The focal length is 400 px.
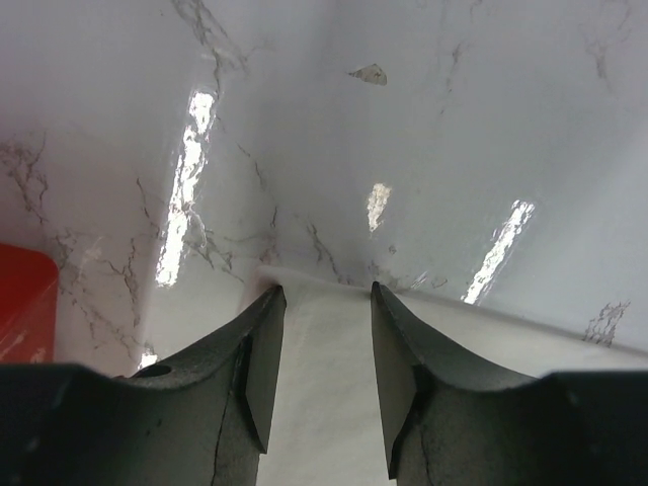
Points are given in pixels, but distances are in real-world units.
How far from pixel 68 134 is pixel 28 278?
1.82 inches

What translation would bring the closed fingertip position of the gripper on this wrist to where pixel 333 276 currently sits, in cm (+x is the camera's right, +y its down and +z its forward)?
(0.3, -0.6, 0.4)

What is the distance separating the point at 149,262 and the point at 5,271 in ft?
0.134

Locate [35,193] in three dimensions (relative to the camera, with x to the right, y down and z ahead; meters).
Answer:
(-0.095, -0.017, 0.127)

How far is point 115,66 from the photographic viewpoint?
11.4 cm

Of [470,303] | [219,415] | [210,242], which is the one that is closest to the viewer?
[219,415]

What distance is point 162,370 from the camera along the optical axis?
0.236ft

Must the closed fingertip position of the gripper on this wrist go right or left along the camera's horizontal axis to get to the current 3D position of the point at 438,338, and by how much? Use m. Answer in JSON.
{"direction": "right", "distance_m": 0.027}

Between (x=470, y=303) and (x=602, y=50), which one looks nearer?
(x=602, y=50)

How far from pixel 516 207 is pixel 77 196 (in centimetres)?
15.4

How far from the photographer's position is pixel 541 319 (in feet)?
0.571

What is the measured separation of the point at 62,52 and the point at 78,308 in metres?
0.089

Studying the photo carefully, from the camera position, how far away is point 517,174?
5.59 inches

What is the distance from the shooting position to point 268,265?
0.148m

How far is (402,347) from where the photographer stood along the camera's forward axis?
0.088 metres

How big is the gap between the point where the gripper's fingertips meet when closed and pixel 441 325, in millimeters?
56

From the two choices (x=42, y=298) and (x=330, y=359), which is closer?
(x=42, y=298)

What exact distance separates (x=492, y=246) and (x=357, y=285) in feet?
0.179

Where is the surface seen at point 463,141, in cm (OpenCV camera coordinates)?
(4.5, -3.5, 13.5)

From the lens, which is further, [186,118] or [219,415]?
[186,118]

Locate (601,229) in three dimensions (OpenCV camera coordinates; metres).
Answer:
(0.108, -0.006, 0.156)

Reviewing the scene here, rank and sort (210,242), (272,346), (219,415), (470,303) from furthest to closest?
(470,303) > (210,242) > (272,346) > (219,415)

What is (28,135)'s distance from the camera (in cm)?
11.9

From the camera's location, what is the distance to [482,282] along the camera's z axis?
0.531 feet

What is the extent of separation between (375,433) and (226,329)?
13.0 centimetres

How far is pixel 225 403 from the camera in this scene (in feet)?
0.223

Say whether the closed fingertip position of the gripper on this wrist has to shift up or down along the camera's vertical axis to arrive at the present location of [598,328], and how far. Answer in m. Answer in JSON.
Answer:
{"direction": "down", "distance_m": 0.020}
